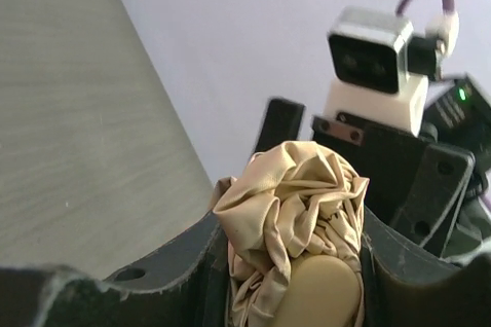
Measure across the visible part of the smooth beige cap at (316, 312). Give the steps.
Real size ≈ 1.4 cm
Endpoints: (283, 300), (347, 324)
Size in pixels = √((347 − 283)² + (324 − 300)²) = 68 px
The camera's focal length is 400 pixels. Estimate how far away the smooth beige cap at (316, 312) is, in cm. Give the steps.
Depth = focal length × real size ÷ size in pixels = 400 × 1.4 ÷ 68 = 8.2 cm
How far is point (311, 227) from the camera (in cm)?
9.3
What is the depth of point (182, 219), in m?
0.662
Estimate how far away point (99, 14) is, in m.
0.688
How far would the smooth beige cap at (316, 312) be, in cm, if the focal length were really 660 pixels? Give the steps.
Depth = focal length × real size ÷ size in pixels = 660 × 1.4 ÷ 68 = 13.6 cm
